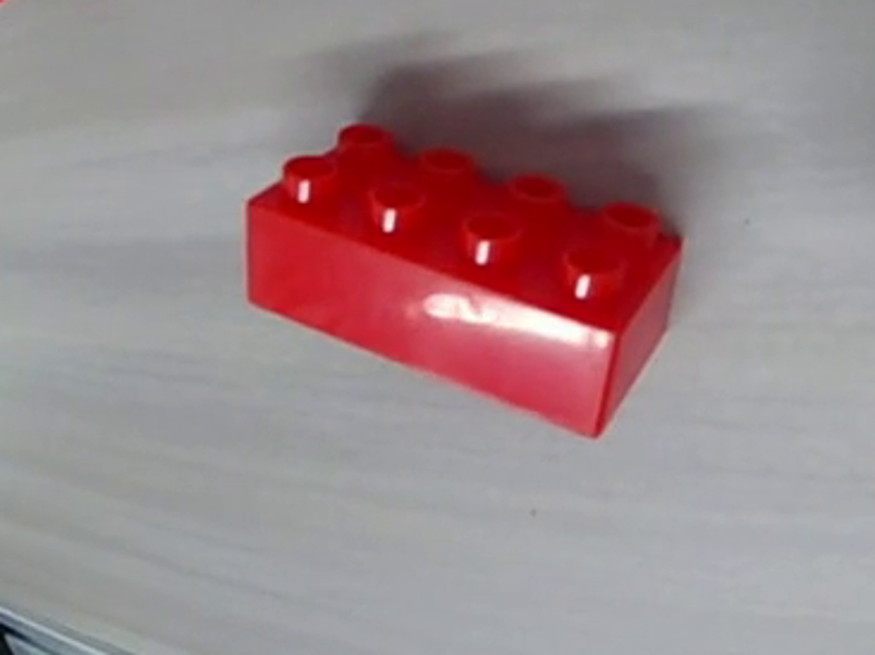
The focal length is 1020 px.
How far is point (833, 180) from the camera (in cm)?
14.1
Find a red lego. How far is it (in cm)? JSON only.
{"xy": [522, 295], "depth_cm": 14.0}
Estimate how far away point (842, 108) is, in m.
0.136
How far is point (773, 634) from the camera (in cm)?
18.1
